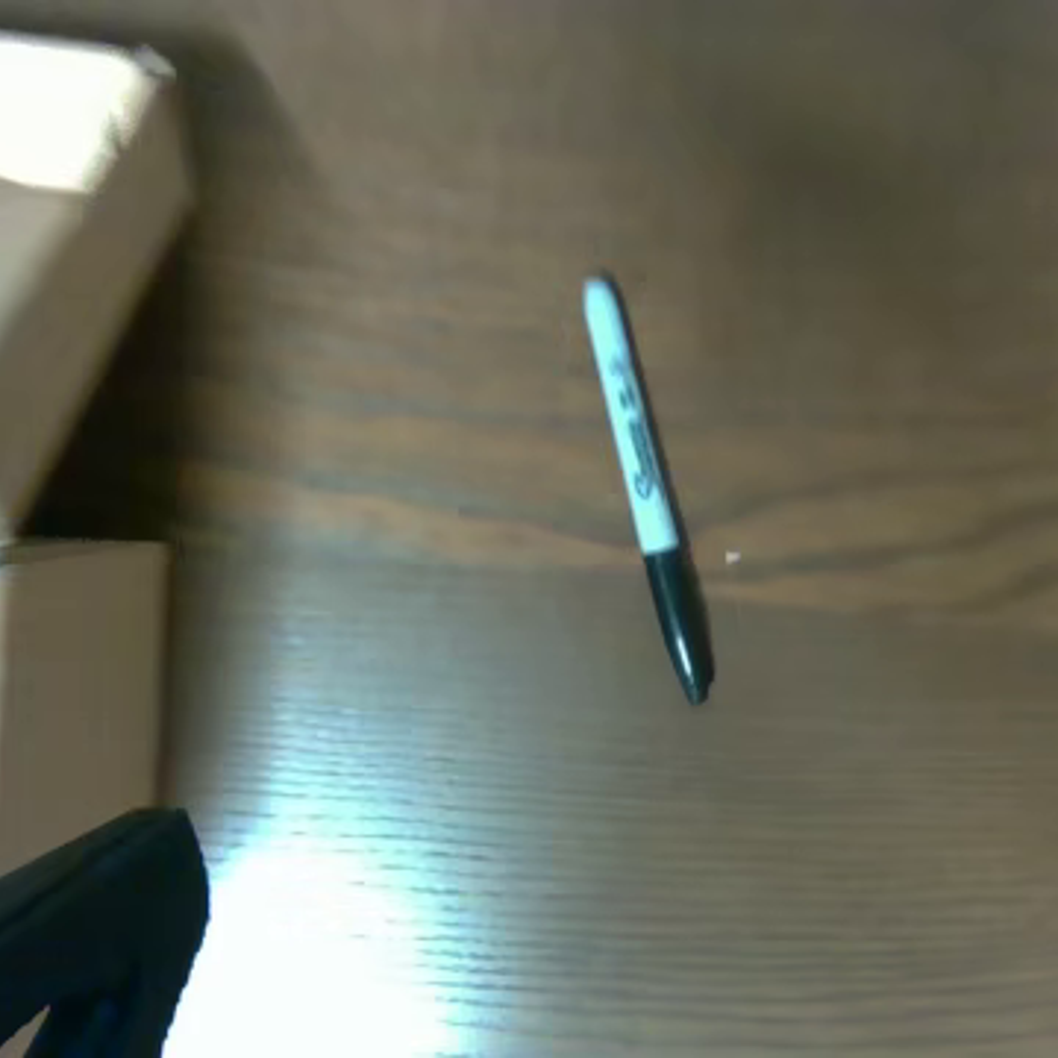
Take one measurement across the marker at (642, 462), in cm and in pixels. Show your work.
Actual size ≈ 14.1 cm
Edges: (596, 277), (702, 699)
Size in the image = √((702 - 596)² + (699 - 277)²) = 435 px
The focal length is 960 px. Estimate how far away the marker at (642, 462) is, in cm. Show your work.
Distance = focal length × actual size / size in the image = 960 × 14.1 / 435 = 31.1 cm
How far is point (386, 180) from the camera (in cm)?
29.9
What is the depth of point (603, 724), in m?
0.31
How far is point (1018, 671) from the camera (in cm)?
32.8
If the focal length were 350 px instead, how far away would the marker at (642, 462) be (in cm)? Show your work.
Distance = focal length × actual size / size in the image = 350 × 14.1 / 435 = 11.3 cm
